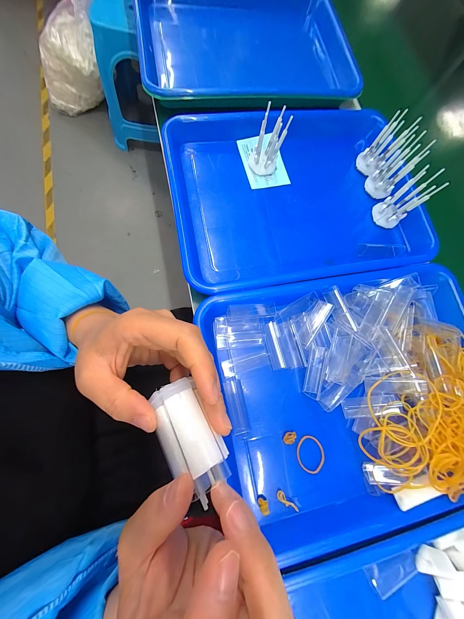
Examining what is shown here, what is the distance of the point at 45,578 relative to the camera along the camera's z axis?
14.3 cm

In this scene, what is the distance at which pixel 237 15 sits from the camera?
0.410 meters

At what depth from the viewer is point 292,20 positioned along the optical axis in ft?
1.395

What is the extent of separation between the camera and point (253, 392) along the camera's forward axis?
246 mm

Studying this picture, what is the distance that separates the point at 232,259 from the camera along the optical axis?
28.2 cm

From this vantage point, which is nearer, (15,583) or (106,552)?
(15,583)

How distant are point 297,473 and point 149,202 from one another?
1.334 m

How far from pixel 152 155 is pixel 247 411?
57.66 inches

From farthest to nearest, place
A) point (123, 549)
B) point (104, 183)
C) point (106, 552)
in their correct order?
1. point (104, 183)
2. point (106, 552)
3. point (123, 549)

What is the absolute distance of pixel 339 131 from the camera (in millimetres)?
352

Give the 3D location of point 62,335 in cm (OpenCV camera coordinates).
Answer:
(-15.1, 2.5, 19.2)

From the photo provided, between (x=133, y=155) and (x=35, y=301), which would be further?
(x=133, y=155)

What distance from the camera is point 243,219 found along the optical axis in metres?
0.302

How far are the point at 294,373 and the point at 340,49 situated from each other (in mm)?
562

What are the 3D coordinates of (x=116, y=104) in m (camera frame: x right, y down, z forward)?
(-0.561, -0.987, 1.066)

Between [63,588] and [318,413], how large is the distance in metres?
0.251

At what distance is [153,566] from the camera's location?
113 mm

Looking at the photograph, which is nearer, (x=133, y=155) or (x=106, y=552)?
(x=106, y=552)

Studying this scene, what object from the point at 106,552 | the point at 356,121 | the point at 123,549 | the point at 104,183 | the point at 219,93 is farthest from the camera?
the point at 104,183

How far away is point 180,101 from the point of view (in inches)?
12.40

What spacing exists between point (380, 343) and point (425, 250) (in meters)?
0.146

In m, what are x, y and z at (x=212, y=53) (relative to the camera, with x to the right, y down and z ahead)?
(-0.043, -0.543, 0.477)

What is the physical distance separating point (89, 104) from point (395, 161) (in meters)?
1.640
